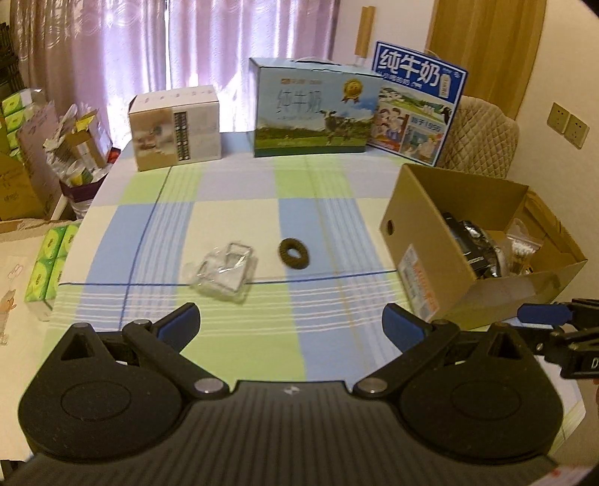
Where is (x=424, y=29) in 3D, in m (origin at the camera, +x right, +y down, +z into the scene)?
(0.324, -0.525, 0.486)

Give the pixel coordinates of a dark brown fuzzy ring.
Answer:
(294,253)

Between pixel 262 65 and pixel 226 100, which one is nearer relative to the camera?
pixel 262 65

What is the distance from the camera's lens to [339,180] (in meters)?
0.524

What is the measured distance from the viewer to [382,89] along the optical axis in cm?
54.2

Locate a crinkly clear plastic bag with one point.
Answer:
(224, 269)

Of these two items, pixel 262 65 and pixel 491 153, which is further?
pixel 491 153

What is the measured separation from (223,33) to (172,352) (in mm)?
1380

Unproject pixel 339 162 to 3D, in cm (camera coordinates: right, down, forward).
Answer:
(9.9, -17.0, 57.6)

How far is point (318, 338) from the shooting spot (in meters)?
0.301

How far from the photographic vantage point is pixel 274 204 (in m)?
0.453

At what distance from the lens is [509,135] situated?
65.9 cm

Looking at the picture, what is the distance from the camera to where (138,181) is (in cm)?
46.1

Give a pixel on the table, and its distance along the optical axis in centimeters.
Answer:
(232, 347), 28.4 centimeters

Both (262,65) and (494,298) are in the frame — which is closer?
(494,298)

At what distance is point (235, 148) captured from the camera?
22.48 inches

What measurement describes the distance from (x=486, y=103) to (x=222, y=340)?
0.885 m

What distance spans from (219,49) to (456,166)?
111.6 centimetres

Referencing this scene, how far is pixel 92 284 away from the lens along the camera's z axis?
11.90 inches

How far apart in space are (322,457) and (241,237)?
367 millimetres
